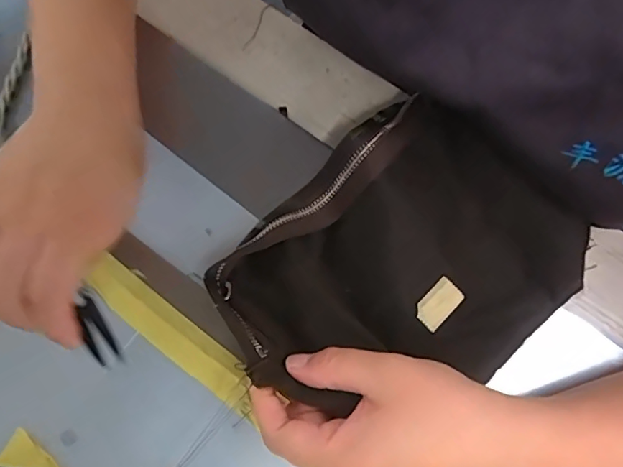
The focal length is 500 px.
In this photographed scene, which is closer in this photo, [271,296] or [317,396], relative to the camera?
[317,396]

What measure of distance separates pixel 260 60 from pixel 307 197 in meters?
0.12

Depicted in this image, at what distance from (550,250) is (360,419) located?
0.16m

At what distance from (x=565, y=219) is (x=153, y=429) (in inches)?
10.78

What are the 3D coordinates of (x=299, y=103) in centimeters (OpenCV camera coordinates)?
(-0.9, -9.2, 35.5)

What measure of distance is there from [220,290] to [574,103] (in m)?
0.21

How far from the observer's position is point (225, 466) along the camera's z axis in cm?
28.4

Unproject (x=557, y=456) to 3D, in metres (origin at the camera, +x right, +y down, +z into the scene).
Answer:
(0.110, 0.100, 0.227)

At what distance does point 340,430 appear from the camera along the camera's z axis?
0.23 metres

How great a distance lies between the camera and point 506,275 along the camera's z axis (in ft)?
1.00

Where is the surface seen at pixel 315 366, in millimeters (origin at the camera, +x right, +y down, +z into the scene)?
(2, 67, 254)

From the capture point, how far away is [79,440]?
11.37 inches

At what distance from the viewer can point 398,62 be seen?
0.28 meters

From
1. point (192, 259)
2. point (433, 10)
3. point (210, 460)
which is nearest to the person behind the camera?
point (433, 10)

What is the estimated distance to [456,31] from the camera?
0.25 metres

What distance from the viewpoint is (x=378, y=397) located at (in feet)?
0.77

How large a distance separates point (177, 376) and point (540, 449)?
0.20 m

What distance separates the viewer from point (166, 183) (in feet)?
1.04

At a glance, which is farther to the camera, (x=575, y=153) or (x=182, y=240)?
(x=182, y=240)

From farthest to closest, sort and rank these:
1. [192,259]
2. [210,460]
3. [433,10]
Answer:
[192,259] → [210,460] → [433,10]

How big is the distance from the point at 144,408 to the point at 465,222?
0.22 meters

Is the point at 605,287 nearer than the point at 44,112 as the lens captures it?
No

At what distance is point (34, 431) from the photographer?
288 mm
